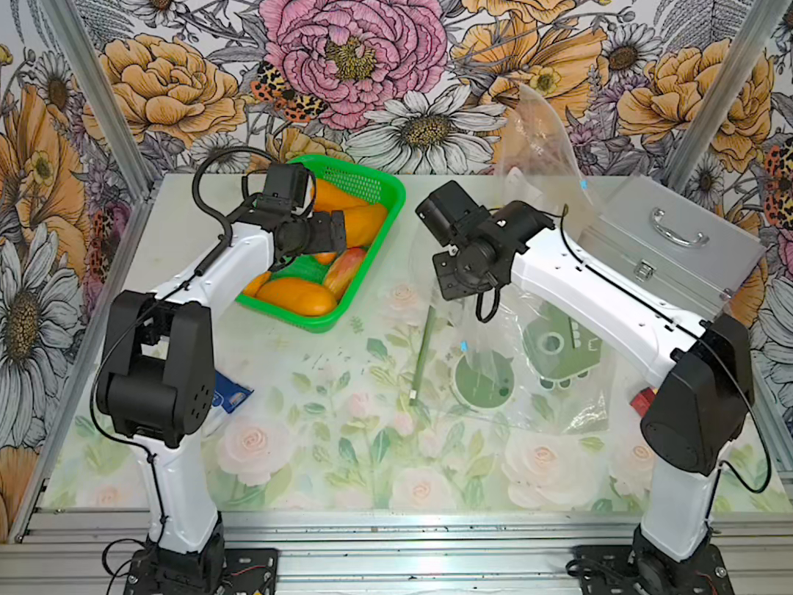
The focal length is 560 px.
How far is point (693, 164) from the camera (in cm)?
121.2
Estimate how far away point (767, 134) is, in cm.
98.1
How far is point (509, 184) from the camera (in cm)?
102.9
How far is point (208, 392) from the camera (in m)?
0.558
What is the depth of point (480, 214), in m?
0.668
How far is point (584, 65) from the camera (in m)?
1.056
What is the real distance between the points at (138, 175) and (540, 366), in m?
0.927
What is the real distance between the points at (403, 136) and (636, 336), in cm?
77.2
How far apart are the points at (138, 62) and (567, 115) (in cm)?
84.7
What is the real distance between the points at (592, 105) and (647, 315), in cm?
72.4
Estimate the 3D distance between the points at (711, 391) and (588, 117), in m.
0.791
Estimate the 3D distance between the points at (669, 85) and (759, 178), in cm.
24.2
